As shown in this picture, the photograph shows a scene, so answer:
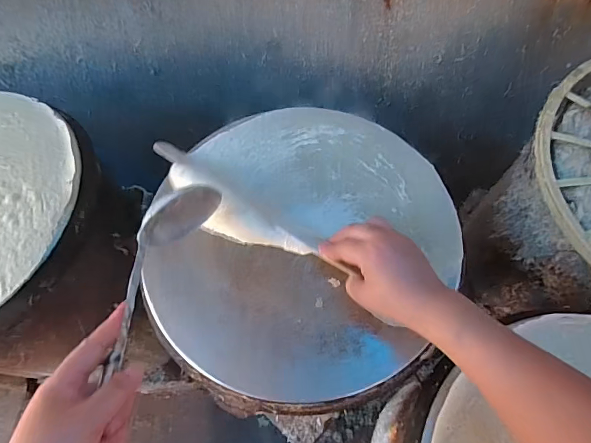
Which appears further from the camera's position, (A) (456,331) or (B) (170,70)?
(B) (170,70)

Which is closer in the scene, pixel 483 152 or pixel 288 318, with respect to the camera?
pixel 288 318

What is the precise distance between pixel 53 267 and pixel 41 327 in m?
0.082

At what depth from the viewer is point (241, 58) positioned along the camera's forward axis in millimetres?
795

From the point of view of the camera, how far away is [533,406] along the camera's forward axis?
296 mm

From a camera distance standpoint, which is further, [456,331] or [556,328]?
[556,328]

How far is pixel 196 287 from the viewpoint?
0.467m

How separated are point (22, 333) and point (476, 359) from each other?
1.669 feet

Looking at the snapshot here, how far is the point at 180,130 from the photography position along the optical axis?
0.926 metres

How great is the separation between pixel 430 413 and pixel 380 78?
0.673 metres

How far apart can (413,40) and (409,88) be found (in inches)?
4.55

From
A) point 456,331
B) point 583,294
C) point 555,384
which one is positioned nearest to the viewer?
point 555,384

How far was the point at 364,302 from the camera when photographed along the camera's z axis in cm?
40.3

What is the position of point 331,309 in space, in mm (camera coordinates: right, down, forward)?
(39, 96, 445)

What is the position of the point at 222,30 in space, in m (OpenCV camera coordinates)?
(-0.133, -0.347, 0.741)

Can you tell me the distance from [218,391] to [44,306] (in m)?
0.246

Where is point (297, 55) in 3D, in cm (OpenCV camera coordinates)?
(0.5, -32.7, 80.7)

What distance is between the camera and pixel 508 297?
756mm

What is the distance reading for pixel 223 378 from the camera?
1.414 ft

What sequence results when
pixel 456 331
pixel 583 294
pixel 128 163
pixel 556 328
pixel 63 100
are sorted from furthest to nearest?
pixel 128 163 → pixel 63 100 → pixel 583 294 → pixel 556 328 → pixel 456 331

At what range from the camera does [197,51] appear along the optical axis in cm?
77.0

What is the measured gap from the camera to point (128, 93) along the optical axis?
0.827 m

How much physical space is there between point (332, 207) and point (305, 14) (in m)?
0.429
